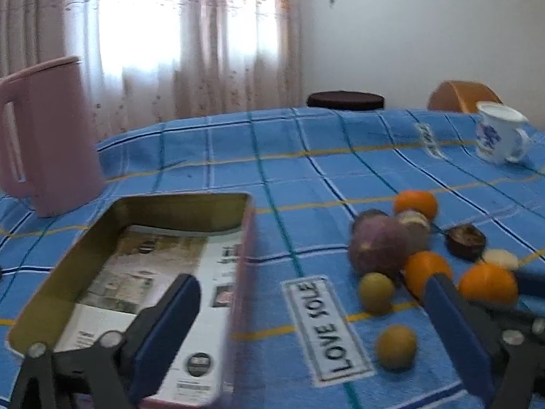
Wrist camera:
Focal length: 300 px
1. Which side edge of the image, left or right, would the white mug reach first if pushed sideways along the shortest route out?
Right.
2. Does moving the white mug rightward, as the camera sees it, eat into the gap between it and the large purple fruit at (x=380, y=238)?
No.
3. Pulling a string tight with the orange at (x=485, y=282) as the anchor and the large purple fruit at (x=380, y=238) as the far end, which way does it stretch in the image, left or right?
Left.
4. In a depth map coloured red for near and blue for far, would the large purple fruit at (x=380, y=238) be redder than the orange at (x=485, y=282)?
No.
5. Suppose you skip the orange at (x=485, y=282) except when it is nearer the camera than the white mug. Do you skip the orange at (x=485, y=282)?
No.
6. To centre the orange at (x=485, y=282) in the photo, should the camera be panned right or left?
Right.
